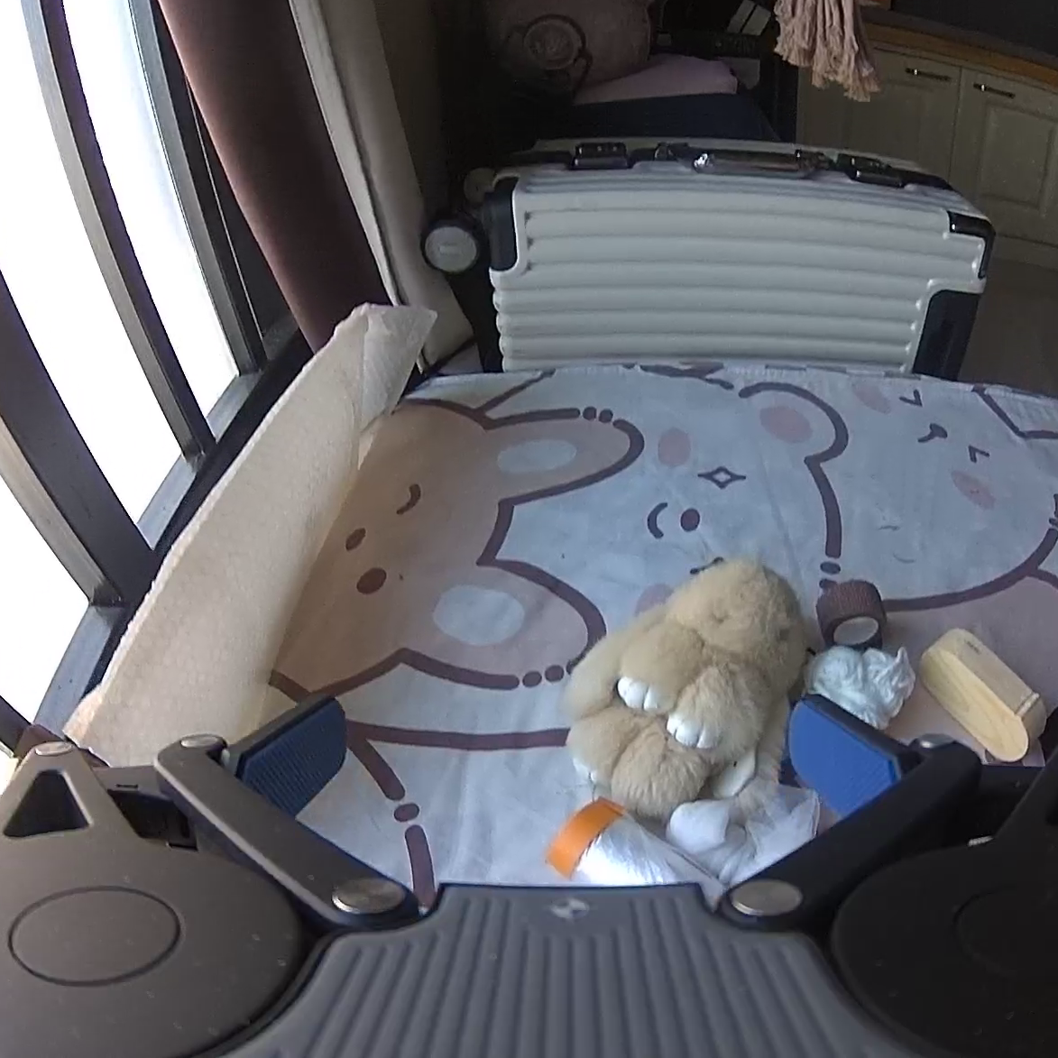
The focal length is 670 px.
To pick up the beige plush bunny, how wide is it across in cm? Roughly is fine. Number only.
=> 14
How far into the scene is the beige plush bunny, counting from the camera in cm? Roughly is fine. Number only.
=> 33
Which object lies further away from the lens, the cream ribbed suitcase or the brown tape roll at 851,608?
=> cream ribbed suitcase
